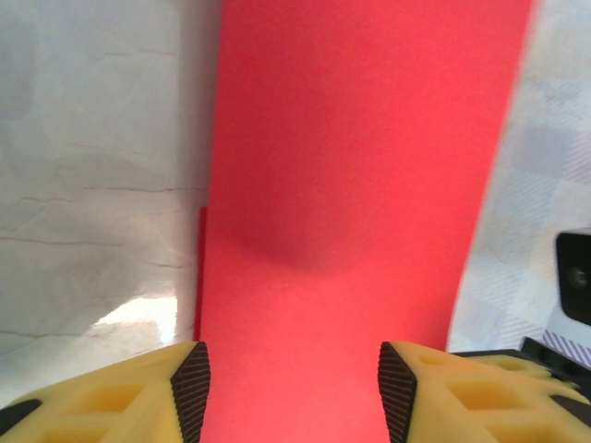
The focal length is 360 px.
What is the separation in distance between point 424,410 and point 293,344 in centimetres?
6.4

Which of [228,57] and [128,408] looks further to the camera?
[228,57]

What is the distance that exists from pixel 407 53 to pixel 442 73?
1.5 centimetres

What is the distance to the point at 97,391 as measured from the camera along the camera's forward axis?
0.068m

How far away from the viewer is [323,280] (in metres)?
0.121

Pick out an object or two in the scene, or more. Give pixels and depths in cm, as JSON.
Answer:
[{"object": "paper", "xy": [351, 185], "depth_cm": 11.6}]

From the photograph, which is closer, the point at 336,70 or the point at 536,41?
the point at 336,70

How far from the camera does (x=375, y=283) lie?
0.422 ft

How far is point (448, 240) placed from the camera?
13.5 centimetres

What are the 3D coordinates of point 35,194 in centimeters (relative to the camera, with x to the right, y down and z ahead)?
(-5.7, -0.6, 8.0)

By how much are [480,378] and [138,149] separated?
9.2 centimetres

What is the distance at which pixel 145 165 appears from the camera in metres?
0.094

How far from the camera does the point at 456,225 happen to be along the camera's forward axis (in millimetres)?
135

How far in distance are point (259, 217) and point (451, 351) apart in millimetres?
266

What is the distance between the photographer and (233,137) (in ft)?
0.323

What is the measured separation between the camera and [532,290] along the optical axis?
433 mm

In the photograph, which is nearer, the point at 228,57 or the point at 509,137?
the point at 228,57

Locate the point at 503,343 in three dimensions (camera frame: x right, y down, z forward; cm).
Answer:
(25.0, 14.2, 42.0)
